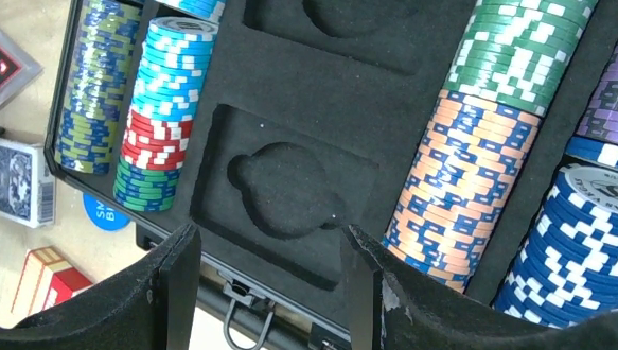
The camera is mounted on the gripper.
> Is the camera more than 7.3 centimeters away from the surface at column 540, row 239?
yes
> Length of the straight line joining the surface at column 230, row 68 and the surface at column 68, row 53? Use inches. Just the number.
5
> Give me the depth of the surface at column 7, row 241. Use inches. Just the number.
15
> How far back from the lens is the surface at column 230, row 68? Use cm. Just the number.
23
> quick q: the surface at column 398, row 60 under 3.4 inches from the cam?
no
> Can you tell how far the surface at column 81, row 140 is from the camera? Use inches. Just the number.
10
